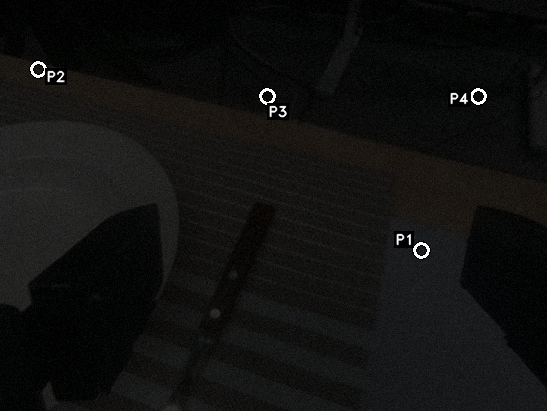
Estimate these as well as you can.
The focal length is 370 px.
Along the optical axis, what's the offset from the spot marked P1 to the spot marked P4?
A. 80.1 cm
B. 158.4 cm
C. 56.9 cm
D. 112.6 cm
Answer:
D
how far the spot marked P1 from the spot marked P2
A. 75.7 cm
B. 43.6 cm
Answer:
B
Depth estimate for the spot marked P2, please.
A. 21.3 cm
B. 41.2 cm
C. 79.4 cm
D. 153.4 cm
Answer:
B
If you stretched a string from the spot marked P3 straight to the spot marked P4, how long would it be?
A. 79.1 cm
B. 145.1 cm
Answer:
A
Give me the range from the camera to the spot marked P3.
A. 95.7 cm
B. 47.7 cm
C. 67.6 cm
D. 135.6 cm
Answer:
D
